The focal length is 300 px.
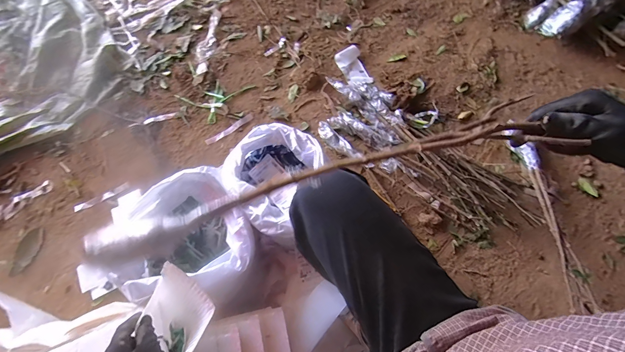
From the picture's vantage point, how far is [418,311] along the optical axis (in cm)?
46.3

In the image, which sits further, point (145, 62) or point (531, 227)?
point (145, 62)

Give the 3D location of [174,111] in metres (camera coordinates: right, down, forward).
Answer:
(-0.467, -0.219, 1.010)

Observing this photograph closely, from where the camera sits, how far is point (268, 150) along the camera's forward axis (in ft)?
2.68

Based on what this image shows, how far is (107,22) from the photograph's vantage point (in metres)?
1.13

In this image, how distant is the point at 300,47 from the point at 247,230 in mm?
723

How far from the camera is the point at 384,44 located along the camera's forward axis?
1.07 meters

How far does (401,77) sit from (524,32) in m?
0.45

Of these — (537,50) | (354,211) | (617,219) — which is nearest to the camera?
(354,211)

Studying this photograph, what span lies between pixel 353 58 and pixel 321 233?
74.9 cm

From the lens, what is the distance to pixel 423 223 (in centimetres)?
85.3

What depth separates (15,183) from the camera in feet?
3.11

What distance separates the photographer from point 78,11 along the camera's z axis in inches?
44.24

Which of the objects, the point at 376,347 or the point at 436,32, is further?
the point at 436,32

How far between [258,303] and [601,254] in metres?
0.92

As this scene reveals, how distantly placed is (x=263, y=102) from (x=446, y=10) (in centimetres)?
73.1

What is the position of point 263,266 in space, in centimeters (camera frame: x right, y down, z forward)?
(-12.7, 23.6, 77.7)

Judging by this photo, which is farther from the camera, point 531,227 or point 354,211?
point 531,227

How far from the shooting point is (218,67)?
1.07 m

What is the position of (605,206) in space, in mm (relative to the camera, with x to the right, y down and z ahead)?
(819, 86, 835)

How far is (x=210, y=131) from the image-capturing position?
3.246 ft

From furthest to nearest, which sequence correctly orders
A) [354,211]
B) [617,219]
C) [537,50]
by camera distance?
[537,50] → [617,219] → [354,211]

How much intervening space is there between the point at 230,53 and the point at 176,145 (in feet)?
1.29
